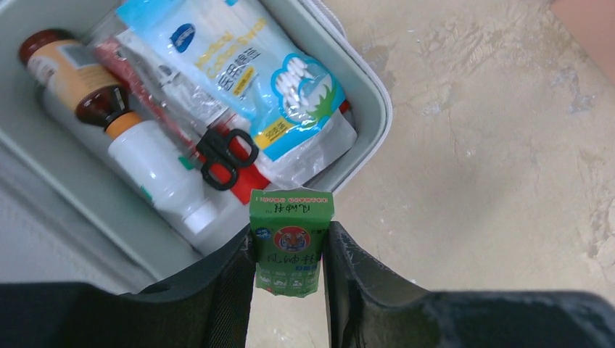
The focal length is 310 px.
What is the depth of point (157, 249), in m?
0.248
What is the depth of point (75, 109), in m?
0.243
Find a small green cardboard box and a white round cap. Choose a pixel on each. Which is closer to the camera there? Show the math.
Small green cardboard box: at (291, 214), depth ≈ 12.7 cm
White round cap: at (199, 219), depth ≈ 26.3 cm
Comparison: 12.7 < 26.3
Answer: small green cardboard box
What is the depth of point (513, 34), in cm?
33.0
